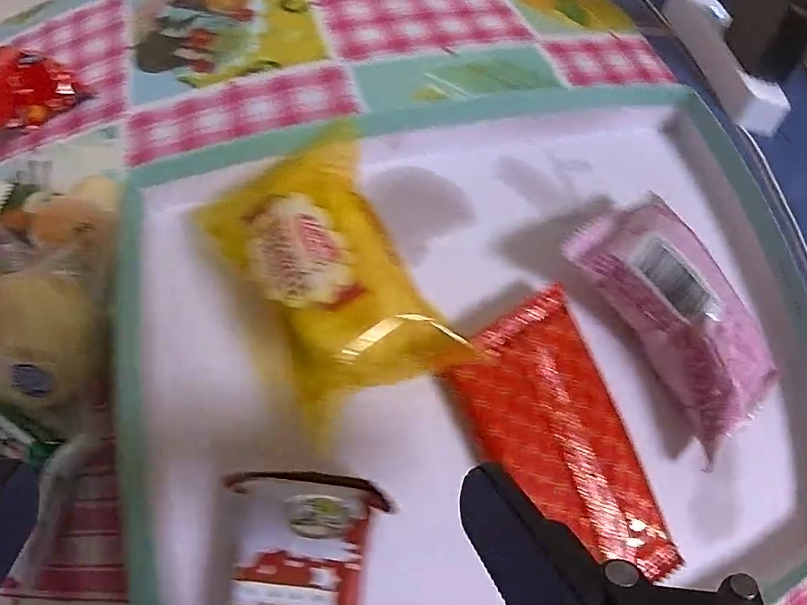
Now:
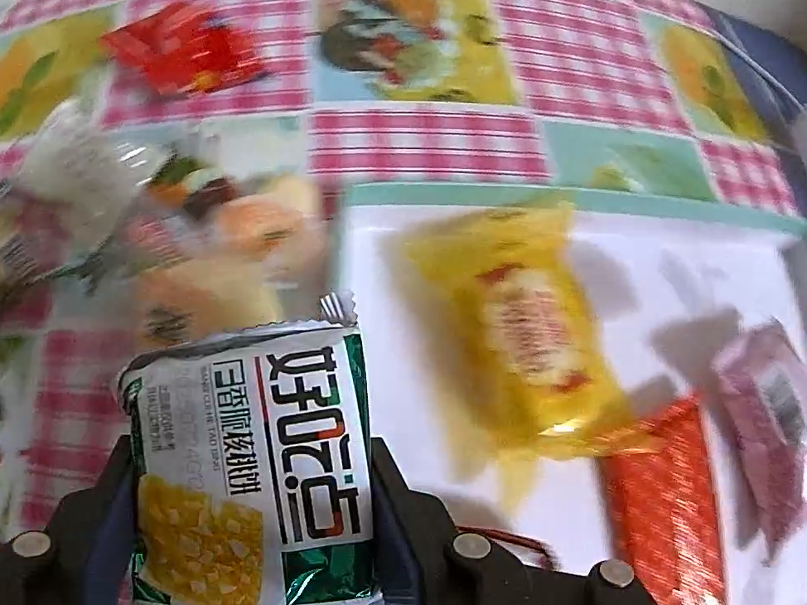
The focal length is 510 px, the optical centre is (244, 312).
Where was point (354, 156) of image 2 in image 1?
[165, 146]
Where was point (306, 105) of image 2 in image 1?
[124, 112]
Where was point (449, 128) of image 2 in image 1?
[255, 97]
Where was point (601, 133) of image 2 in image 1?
[423, 62]
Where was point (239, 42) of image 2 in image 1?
[56, 72]
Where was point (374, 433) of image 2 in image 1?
[188, 395]
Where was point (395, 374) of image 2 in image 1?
[204, 335]
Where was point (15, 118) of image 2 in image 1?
out of view
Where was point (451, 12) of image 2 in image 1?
out of view
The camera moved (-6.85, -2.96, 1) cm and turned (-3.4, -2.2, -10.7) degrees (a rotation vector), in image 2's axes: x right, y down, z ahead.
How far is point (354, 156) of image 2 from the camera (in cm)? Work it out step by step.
Same point in image 1: (165, 146)
Lens distortion: too large to triangulate
Depth ~ 24.0 cm
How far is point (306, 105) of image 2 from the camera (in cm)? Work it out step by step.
Same point in image 1: (124, 112)
Lens distortion: too large to triangulate
Depth ~ 25.7 cm
